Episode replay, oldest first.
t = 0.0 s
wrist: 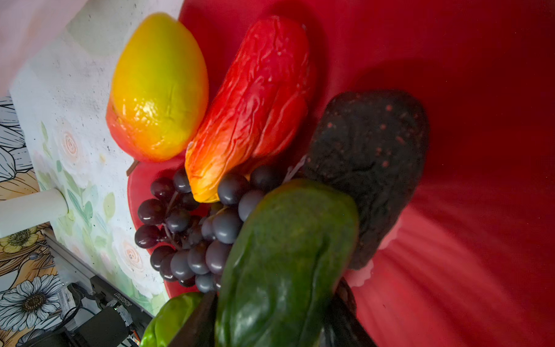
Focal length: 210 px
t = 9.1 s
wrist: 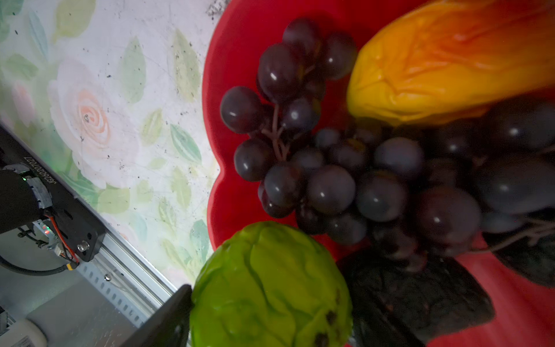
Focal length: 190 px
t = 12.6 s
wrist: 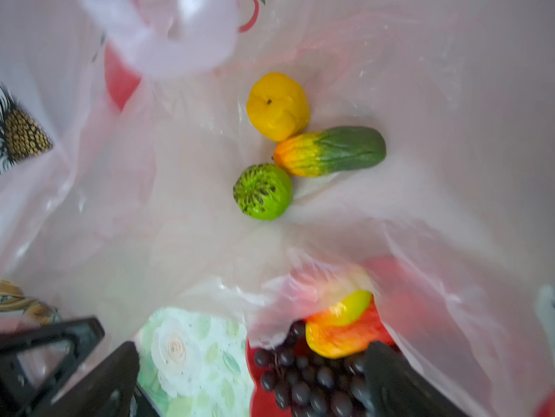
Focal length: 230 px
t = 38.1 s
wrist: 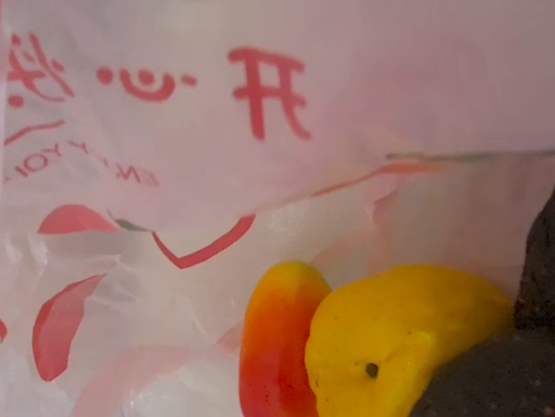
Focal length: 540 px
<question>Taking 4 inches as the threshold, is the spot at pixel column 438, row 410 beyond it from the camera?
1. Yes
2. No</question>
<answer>1</answer>
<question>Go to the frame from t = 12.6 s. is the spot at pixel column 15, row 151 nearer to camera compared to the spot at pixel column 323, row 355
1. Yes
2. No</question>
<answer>2</answer>
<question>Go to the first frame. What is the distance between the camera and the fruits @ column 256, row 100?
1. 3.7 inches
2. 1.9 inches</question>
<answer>1</answer>
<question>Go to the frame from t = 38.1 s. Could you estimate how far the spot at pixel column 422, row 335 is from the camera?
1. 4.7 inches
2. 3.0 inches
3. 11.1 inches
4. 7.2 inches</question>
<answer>4</answer>
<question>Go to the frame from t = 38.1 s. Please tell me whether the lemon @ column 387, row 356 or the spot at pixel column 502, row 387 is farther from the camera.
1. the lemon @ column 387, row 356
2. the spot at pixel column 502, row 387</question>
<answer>1</answer>
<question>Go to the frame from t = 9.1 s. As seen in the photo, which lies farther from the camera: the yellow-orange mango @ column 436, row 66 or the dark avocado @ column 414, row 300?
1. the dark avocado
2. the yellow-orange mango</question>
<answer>1</answer>
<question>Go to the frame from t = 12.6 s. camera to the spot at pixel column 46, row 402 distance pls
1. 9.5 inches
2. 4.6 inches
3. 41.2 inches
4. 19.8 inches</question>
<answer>2</answer>
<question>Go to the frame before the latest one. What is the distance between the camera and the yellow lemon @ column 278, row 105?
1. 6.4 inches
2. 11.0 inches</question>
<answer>2</answer>
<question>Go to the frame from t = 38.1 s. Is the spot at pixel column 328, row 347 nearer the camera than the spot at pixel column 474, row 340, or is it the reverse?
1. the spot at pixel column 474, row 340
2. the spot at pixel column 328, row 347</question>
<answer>1</answer>
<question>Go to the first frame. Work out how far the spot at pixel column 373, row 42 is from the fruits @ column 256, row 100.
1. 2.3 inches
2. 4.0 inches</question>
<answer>1</answer>
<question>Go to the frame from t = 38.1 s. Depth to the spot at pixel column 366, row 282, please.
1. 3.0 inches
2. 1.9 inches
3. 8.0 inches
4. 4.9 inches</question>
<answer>3</answer>
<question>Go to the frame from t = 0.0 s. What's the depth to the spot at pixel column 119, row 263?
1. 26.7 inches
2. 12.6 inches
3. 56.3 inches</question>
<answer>2</answer>
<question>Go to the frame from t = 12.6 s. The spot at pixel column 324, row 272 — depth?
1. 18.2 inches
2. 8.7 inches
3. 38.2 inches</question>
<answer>2</answer>
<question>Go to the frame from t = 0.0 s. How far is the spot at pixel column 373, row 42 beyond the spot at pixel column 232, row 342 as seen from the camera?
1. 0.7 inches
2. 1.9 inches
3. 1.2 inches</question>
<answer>3</answer>
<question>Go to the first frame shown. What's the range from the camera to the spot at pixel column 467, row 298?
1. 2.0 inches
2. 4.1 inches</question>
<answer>2</answer>
